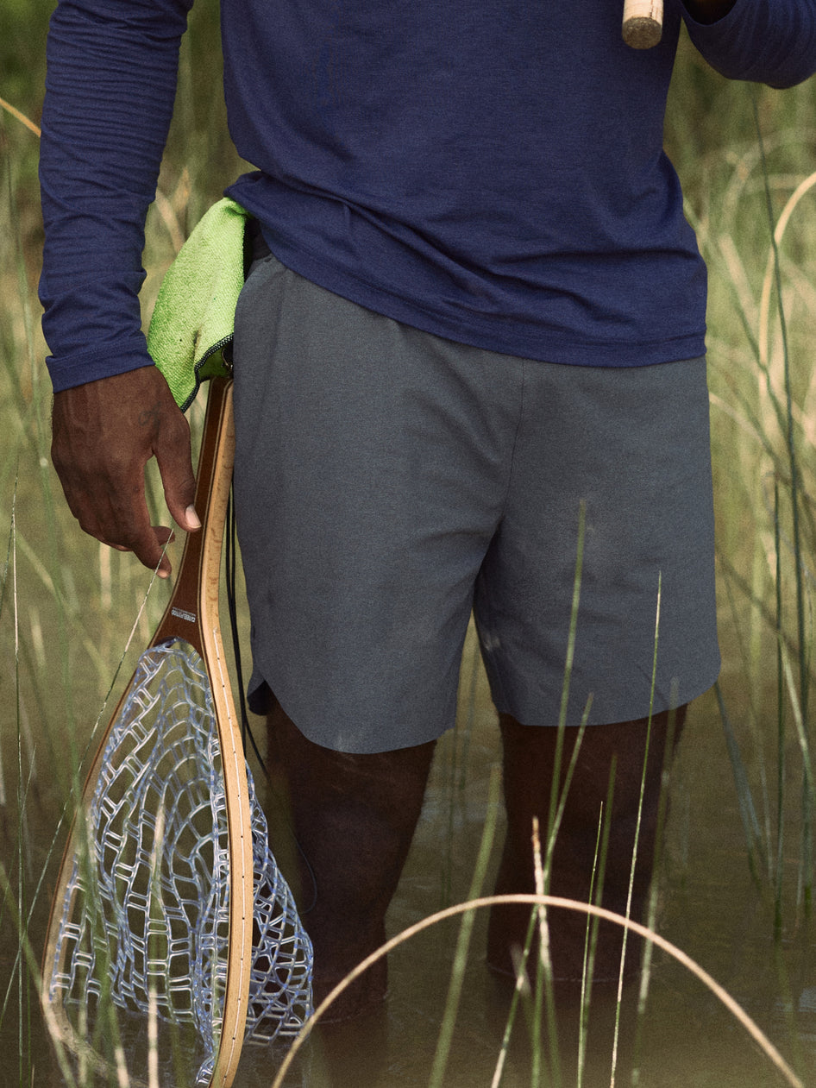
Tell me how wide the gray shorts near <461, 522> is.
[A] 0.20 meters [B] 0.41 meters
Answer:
[B] 0.41 meters
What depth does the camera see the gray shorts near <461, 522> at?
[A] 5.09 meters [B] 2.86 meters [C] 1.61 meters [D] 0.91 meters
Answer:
[C] 1.61 meters
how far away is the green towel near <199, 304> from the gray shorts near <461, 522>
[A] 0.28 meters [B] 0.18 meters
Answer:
[A] 0.28 meters
